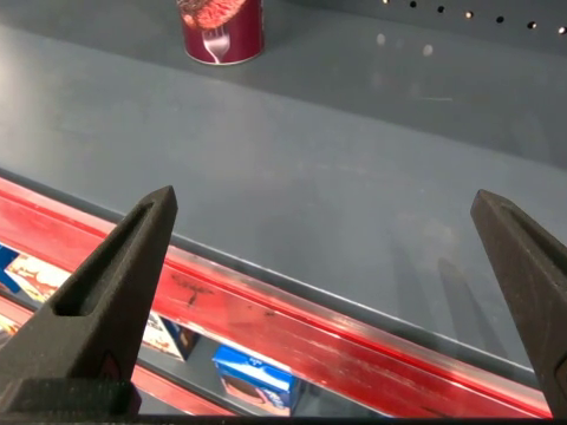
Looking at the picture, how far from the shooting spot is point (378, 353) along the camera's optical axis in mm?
158

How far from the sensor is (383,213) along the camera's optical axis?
0.648 feet

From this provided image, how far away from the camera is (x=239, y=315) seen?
18.7 cm

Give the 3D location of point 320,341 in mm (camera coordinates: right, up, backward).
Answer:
(17, -58, -171)

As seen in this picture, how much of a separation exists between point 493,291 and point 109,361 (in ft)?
0.52

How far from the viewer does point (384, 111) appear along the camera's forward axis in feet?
0.83

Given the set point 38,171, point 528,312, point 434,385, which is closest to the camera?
point 528,312

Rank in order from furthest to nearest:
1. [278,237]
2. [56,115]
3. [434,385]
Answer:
[56,115] > [278,237] > [434,385]

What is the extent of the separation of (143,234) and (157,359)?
1.743ft

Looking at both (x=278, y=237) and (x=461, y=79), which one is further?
(x=461, y=79)

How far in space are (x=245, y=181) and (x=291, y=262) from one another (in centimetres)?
5.8

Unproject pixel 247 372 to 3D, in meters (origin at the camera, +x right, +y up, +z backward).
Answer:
(-0.039, -0.177, -0.428)

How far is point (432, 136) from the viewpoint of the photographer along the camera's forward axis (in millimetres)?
236

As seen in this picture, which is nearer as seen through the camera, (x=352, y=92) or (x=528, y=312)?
(x=528, y=312)

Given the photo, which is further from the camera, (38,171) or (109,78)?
(109,78)

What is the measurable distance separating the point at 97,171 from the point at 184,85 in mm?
94

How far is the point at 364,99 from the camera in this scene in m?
0.26

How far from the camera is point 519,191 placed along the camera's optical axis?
20.6cm

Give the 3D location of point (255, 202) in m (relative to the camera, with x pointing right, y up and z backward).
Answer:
(-0.014, 0.005, -0.205)

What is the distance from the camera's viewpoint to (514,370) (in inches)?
5.74

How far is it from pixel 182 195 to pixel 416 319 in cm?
13.2

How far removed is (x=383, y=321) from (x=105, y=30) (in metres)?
0.32

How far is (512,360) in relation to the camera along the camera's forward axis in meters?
0.15
